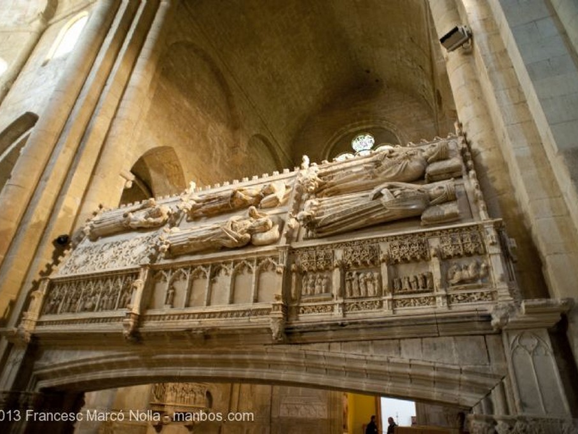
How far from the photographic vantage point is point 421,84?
15.0 metres

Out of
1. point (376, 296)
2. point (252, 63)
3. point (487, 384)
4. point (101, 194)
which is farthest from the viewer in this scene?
point (252, 63)

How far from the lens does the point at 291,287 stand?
4458mm

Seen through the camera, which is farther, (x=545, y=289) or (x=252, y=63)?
(x=252, y=63)

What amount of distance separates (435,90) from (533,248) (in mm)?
10186

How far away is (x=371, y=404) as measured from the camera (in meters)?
14.1

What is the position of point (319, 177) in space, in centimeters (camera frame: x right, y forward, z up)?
(45, 568, 58)

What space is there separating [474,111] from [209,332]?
4604 mm

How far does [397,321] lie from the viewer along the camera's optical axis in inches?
145

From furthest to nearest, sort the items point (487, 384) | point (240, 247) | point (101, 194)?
point (101, 194), point (240, 247), point (487, 384)

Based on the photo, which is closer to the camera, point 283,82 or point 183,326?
point 183,326

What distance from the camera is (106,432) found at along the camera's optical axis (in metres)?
6.95

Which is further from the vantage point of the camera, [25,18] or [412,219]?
[25,18]

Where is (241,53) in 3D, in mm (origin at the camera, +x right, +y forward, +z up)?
(-1728, 14054, 6003)

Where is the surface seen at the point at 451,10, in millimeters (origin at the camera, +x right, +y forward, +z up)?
(2847, 6745, 3612)

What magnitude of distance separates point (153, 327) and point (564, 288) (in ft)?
14.5

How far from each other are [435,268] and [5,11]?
18.8 m

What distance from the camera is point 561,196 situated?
3838mm

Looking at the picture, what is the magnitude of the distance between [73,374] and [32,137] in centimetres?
512

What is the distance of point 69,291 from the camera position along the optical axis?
605 cm

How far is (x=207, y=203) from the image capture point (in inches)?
242

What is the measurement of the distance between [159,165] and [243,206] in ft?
22.1

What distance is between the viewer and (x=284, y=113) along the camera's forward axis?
55.5 feet
